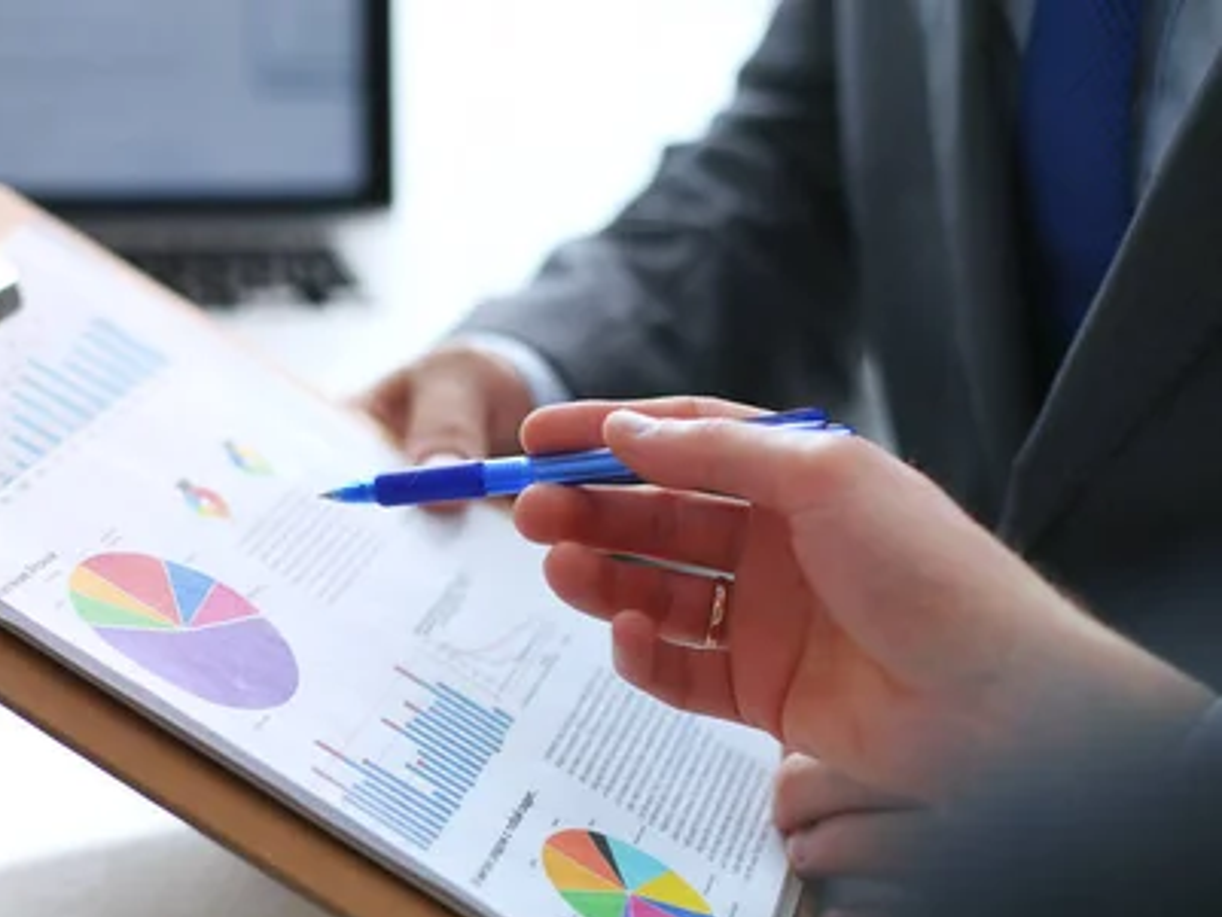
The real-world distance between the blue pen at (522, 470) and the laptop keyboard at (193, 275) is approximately 34.4 centimetres.
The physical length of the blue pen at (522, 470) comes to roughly 13.5 centimetres.
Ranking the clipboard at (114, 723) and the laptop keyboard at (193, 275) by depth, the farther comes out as the laptop keyboard.
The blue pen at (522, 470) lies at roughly 84.9 centimetres from the camera.
